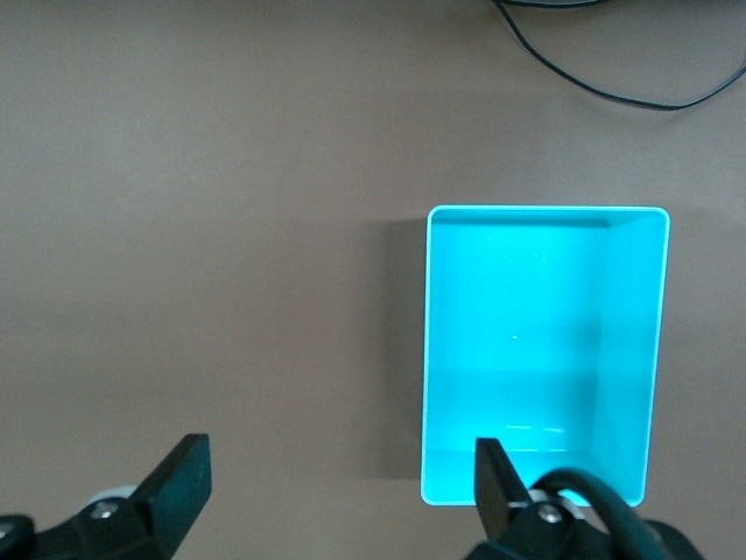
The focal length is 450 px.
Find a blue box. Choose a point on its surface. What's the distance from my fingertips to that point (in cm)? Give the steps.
Where the fingertips would meet: at (346, 446), depth ~ 16.4 cm
Blue box: at (544, 294), depth ~ 55.5 cm
Ahead = object depth - fingertip depth = 55.5 - 16.4 = 39.1 cm
Right of the fingertips ~ 21.9 cm
Down from the fingertips ~ -4.4 cm
Total distance = sqrt(ahead**2 + right**2 + down**2) = sqrt(39.1**2 + 21.9**2 + (-4.4)**2) = 45.0 cm
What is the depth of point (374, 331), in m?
0.564
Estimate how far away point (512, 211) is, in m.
0.475
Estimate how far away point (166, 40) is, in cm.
52.3
